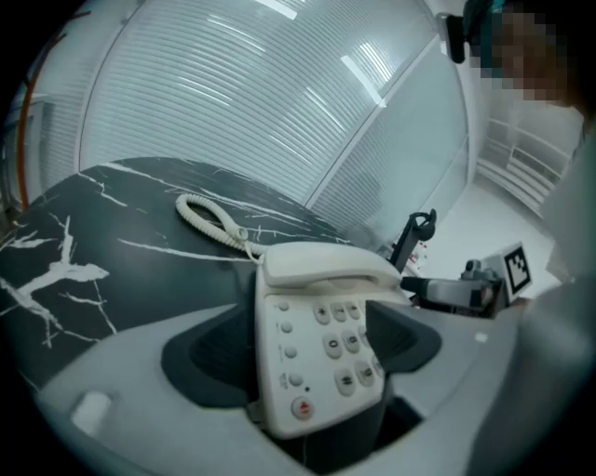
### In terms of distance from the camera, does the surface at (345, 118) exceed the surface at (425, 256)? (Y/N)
N

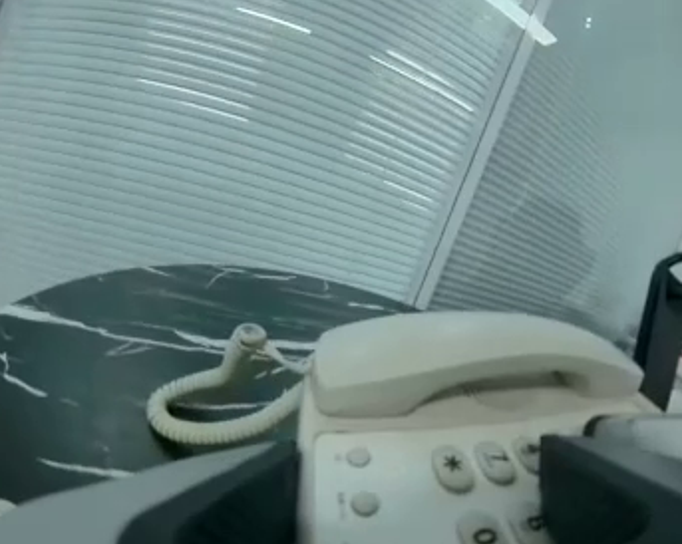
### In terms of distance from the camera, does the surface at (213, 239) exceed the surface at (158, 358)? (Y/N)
Y

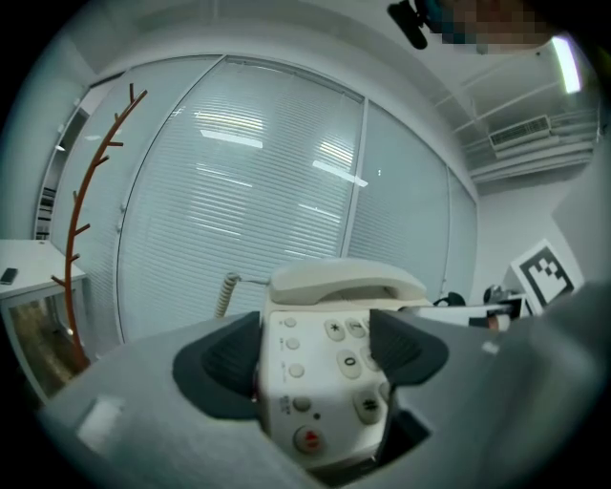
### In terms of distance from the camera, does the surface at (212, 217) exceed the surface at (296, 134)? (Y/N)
N

